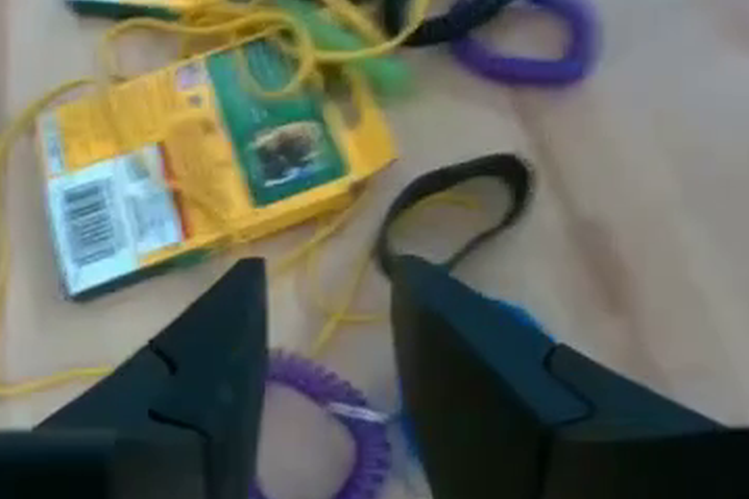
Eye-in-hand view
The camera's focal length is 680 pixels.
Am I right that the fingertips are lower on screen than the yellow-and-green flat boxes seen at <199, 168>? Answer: Yes.
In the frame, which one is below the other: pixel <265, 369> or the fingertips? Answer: Pixel <265, 369> appears below the fingertips in the frame.
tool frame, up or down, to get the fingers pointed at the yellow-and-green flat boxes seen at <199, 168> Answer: Move the gripper down.
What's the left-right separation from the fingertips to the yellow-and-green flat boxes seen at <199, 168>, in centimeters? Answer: It's 3.7 cm left.
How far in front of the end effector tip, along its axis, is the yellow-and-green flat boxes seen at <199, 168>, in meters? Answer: Looks like 0.117 m.
